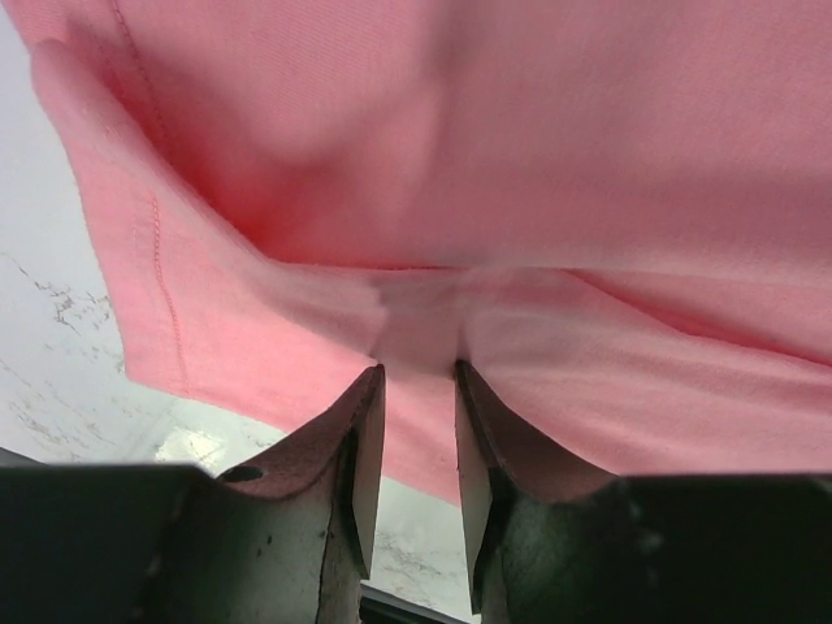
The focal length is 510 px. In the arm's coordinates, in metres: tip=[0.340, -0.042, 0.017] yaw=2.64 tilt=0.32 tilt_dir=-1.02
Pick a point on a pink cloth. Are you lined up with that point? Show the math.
Pink cloth: at (570, 195)
Spot straight below the gripper: (422, 365)
Error right in the image ≈ 0.032 m
Error up in the image ≈ 0.063 m
Image right, in the arm's axes = (cos(yaw), sin(yaw)) = (cos(2.64), sin(2.64)) = (-0.877, 0.481)
Image up, in the arm's axes = (-sin(yaw), cos(yaw)) = (-0.481, -0.877)
Move = error right × image right + error up × image up = 0.032 × (-0.877, 0.481) + 0.063 × (-0.481, -0.877) = (-0.058, -0.040) m
New position = tip + move = (0.340, -0.042) + (-0.058, -0.040) = (0.282, -0.082) m
Distance to move = √((-0.058)² + (-0.040)²) = 0.070 m
Lined up (within 0.02 m)? 0.070 ≥ 0.02, so no
